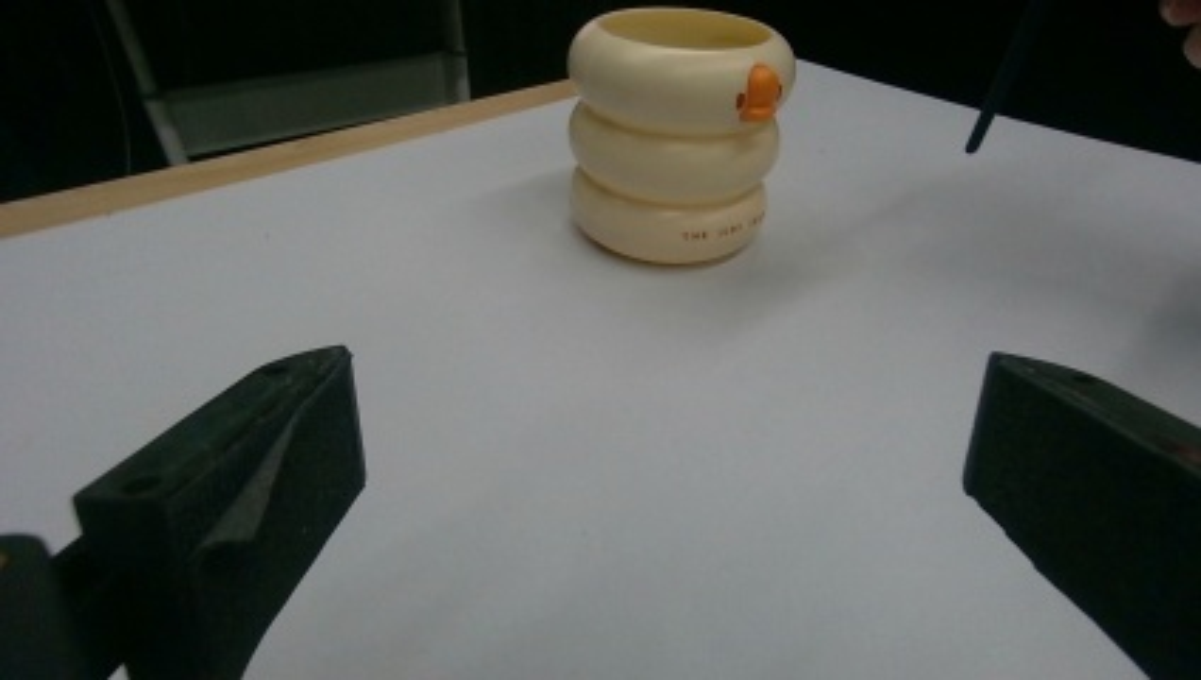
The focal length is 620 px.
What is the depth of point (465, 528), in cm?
18.6
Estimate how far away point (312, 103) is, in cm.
155.3
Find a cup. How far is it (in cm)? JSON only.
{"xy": [681, 134], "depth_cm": 26.2}
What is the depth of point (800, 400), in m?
0.237
